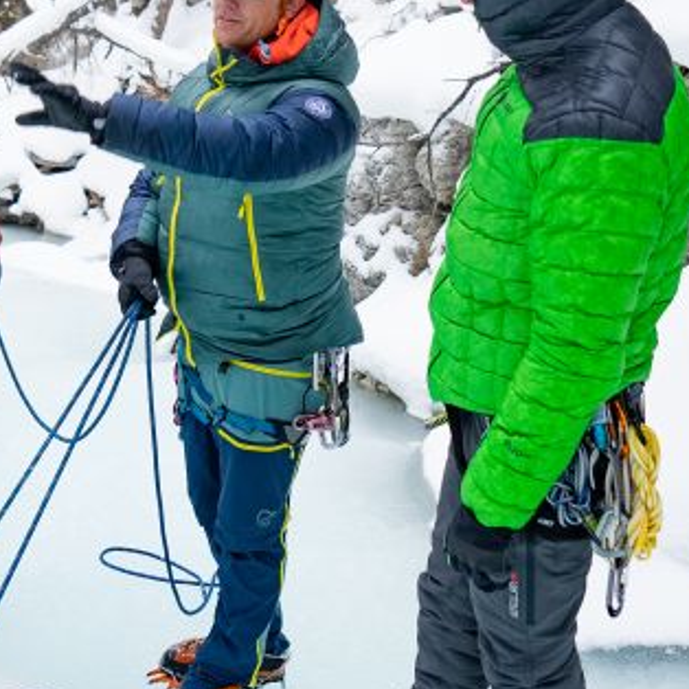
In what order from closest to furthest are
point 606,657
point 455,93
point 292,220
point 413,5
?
point 292,220 < point 606,657 < point 455,93 < point 413,5

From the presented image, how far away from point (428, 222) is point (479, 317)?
4.59 metres

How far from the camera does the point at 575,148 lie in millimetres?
1772

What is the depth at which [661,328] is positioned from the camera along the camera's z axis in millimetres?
4568

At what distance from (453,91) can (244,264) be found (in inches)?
164

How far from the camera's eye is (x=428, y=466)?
475cm

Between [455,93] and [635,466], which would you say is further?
[455,93]

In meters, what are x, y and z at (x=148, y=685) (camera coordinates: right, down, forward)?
(-0.58, 1.01, 3.25)

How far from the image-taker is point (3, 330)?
6948 millimetres

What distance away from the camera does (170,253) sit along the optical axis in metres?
2.74

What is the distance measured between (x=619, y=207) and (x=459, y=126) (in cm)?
473

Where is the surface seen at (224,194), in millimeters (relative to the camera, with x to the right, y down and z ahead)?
(-285, -357, 2573)

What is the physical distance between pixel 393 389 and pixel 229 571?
3.16m

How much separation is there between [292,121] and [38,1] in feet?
36.5

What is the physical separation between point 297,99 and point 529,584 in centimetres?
111

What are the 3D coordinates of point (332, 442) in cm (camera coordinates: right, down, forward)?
(-3, 25, 285)

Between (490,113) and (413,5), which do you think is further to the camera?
(413,5)

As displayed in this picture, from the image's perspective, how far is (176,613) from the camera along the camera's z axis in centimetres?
370

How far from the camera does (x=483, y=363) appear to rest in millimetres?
2089

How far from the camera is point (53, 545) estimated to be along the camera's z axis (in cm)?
412

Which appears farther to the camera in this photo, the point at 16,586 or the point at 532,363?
the point at 16,586

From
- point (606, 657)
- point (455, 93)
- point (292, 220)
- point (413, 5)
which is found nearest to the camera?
point (292, 220)

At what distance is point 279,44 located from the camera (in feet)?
8.09
